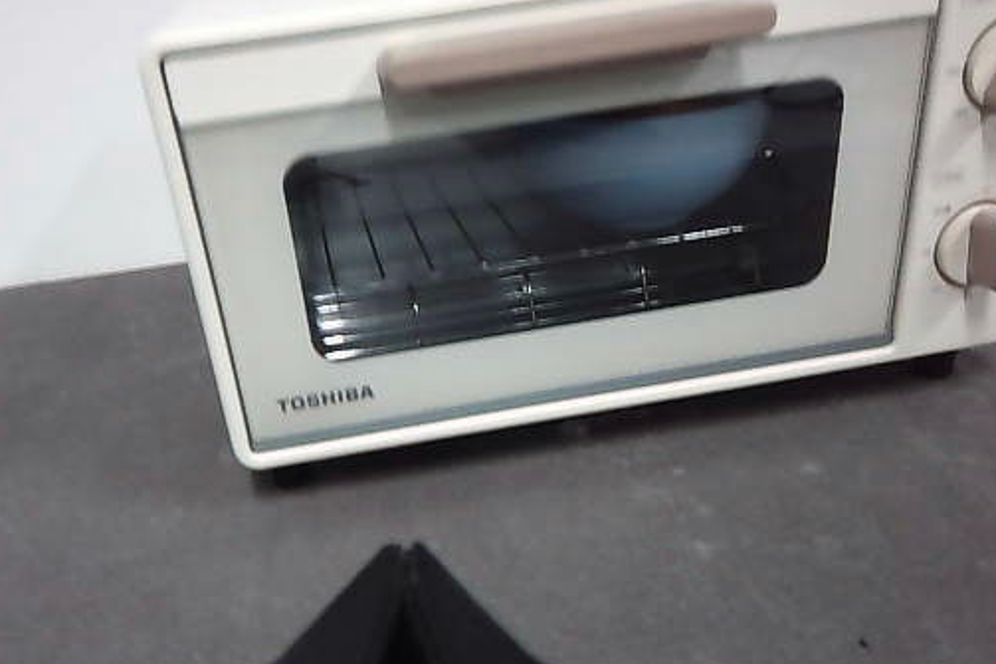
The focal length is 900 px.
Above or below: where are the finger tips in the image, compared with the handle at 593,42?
below
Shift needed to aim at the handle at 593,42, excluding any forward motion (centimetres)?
right by 6.3, up by 7.5
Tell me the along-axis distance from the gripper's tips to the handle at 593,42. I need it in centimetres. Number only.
22.2
